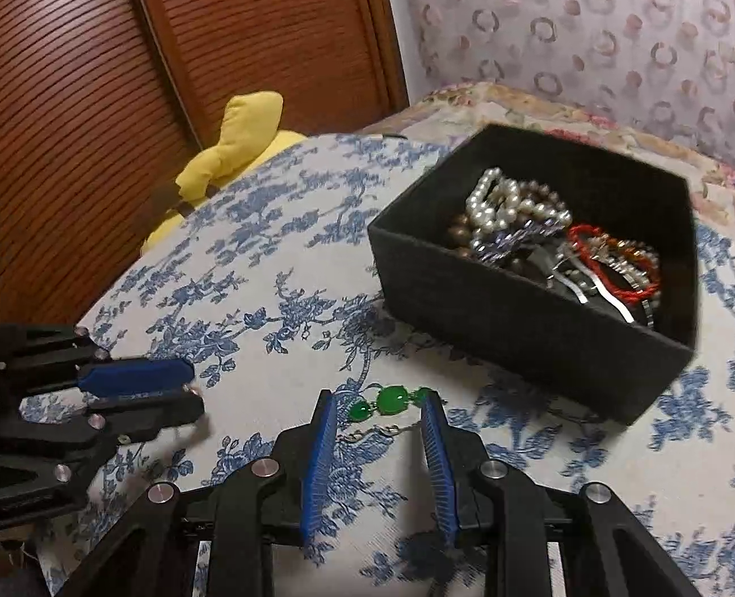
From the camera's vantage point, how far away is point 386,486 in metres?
0.121

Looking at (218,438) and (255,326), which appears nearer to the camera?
(218,438)

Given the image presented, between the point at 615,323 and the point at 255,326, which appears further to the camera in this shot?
the point at 255,326

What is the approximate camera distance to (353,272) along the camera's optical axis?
20.6 cm

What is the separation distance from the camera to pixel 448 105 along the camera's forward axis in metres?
1.033

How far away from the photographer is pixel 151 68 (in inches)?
21.64

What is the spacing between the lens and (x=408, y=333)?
0.551 ft

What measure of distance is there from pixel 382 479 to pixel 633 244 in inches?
7.42

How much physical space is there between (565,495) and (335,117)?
1.143 m

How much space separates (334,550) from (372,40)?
1.328m

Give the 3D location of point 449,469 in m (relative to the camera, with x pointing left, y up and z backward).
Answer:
(-0.020, -0.042, -0.078)

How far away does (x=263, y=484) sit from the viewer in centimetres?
7.0

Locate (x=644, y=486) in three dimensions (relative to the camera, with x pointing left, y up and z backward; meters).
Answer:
(-0.109, -0.073, -0.090)

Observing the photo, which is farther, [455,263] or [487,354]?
[487,354]

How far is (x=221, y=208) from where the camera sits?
1.033 feet

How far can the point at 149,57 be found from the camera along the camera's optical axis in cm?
53.2

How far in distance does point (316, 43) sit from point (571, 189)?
3.253 ft
